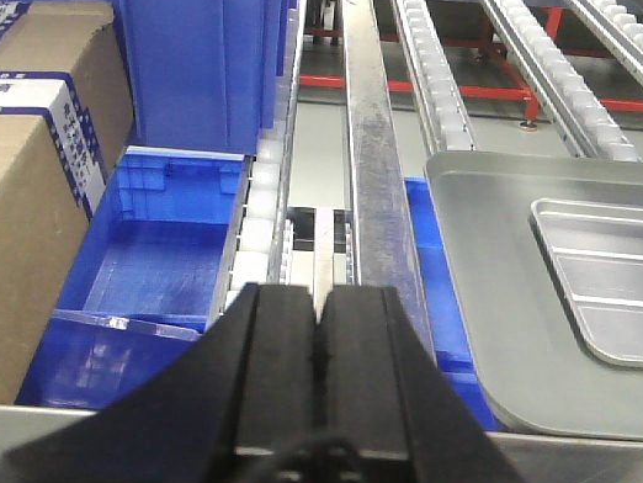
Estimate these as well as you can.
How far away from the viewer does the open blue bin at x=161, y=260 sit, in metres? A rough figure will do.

I'd say 1.06 metres.

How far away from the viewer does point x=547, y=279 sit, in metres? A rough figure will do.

I'd say 0.40 metres.

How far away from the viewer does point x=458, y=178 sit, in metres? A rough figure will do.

I'd say 0.47 metres.

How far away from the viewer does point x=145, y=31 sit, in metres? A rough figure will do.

I'd say 0.41 metres.

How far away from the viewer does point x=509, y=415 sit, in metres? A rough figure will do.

I'd say 0.32 metres.

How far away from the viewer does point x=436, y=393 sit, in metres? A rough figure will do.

I'd say 0.09 metres.

